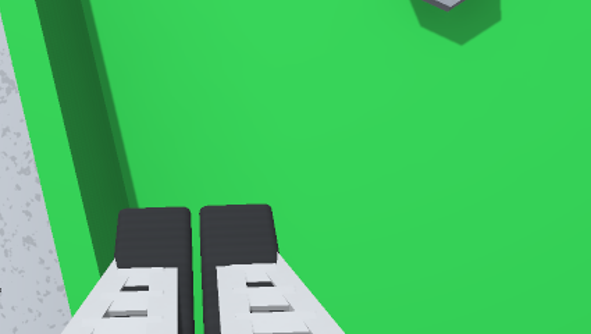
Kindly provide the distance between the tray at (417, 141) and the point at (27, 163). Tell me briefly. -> Around 9.0 cm, point to point.
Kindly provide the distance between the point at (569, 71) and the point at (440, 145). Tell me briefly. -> Around 2.9 cm, point to point.
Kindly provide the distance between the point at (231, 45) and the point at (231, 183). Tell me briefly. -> Around 3.1 cm, point to point.
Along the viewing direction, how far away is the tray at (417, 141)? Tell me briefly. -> Depth: 18.5 cm.
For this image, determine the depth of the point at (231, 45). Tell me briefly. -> About 18.8 cm from the camera.
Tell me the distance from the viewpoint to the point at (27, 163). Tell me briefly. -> 19.7 cm, roughly.
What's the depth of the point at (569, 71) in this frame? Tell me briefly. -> Estimated at 18.2 cm.
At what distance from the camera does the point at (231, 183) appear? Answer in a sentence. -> The camera is 19.0 cm from the point at (231, 183).
